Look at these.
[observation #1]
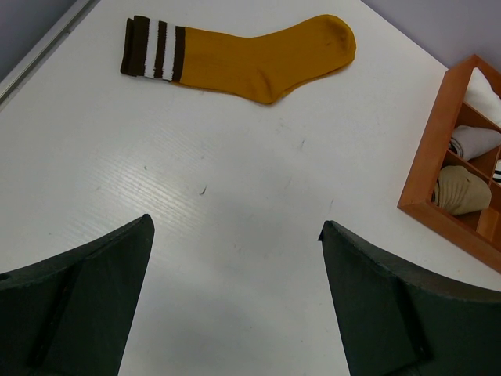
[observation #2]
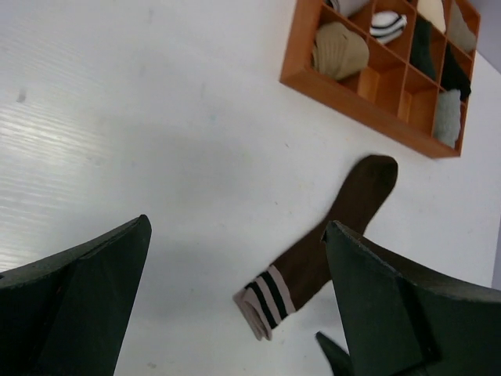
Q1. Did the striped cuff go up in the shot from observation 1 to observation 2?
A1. No.

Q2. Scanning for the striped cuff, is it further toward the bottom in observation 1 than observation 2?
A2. No.

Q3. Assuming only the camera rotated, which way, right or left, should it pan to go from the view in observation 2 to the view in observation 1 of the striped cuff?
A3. Right.

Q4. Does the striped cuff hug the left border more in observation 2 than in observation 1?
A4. No.

